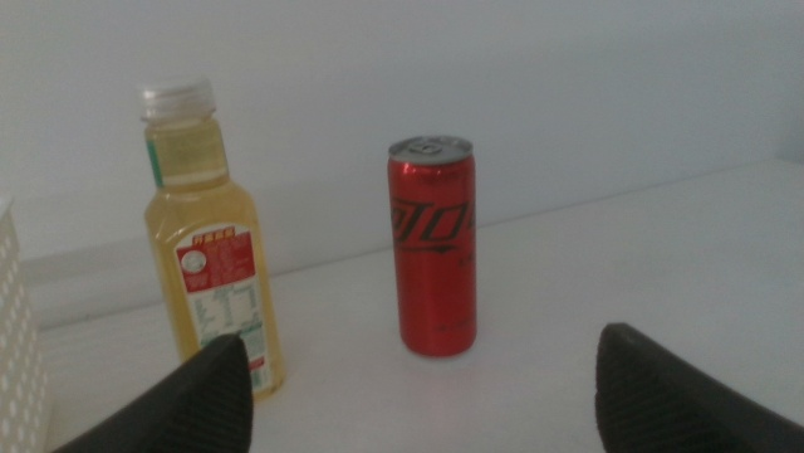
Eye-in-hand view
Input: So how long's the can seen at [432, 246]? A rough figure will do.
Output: It's about 153 millimetres long.
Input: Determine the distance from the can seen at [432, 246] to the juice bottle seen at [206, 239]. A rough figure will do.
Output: Around 135 millimetres, point to point.
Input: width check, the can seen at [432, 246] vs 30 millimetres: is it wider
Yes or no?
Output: Yes.
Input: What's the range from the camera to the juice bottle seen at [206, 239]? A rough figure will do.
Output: I'd say 318 millimetres.
